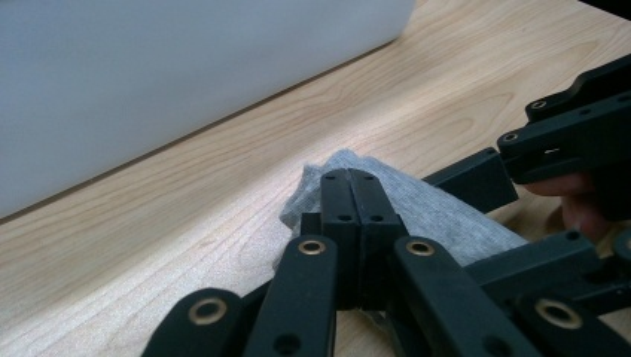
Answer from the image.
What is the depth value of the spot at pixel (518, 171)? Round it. About 10 centimetres
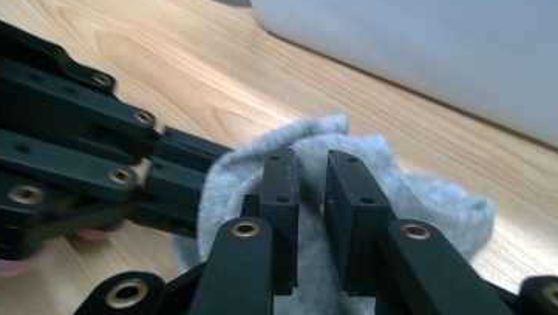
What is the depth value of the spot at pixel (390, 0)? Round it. About 14 centimetres
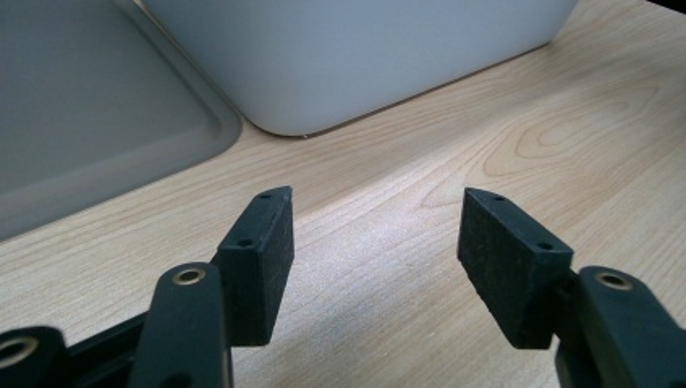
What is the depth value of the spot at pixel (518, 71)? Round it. About 27 centimetres
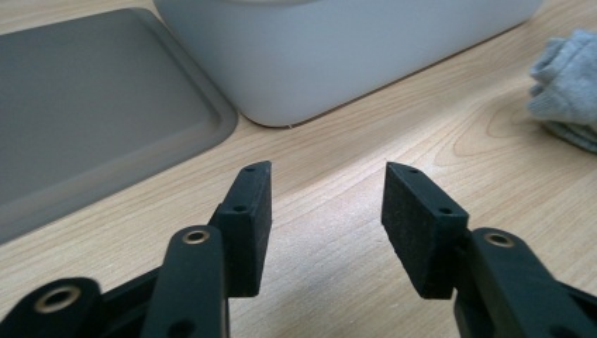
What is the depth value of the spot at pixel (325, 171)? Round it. About 17 centimetres
